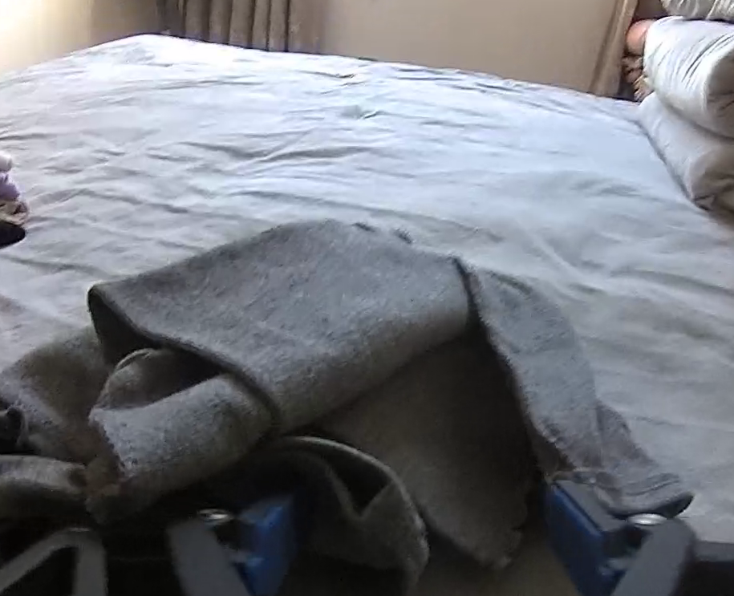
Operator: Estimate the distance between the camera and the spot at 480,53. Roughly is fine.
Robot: The distance between the lens and the spot at 480,53 is 2.36 meters.
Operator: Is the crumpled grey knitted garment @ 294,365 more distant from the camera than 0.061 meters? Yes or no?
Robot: yes
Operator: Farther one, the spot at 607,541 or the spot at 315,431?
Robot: Between the spot at 607,541 and the spot at 315,431, the object deeper in the scene is the spot at 315,431.
